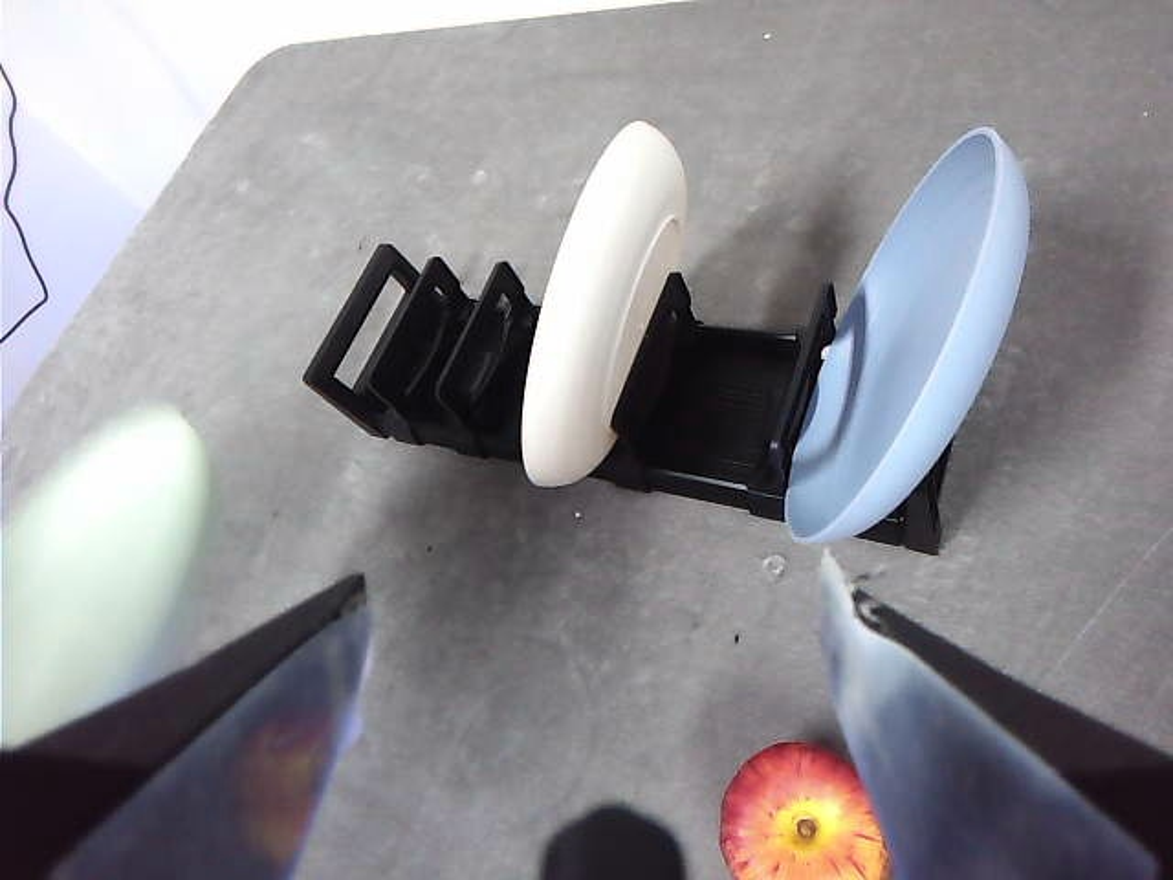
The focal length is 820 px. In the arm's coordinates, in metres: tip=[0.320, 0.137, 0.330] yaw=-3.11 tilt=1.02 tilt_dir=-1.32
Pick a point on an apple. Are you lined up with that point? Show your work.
Apple: at (803, 833)
Going straight down, the gripper lands at: (810, 847)
Gap right in the image ≈ -0.002 m
Gap up in the image ≈ 0.005 m
Image right, in the arm's axes = (cos(yaw), sin(yaw)) = (cos(-3.11), sin(-3.11)) = (-1.000, -0.032)
Image up, in the arm's axes = (-sin(yaw), cos(yaw)) = (0.032, -1.000)
Move = gap right · image right + gap up · image up = -0.002 · (-1.000, -0.032) + 0.005 · (0.032, -1.000) = (0.002, -0.005) m
Target = tip + move = (0.320, 0.137) + (0.002, -0.005) = (0.322, 0.132) m
Length of the move = √(0.002² + (-0.005)²) = 0.005 m
Lined up (within 0.02 m)? 0.005 < 0.02, so yes
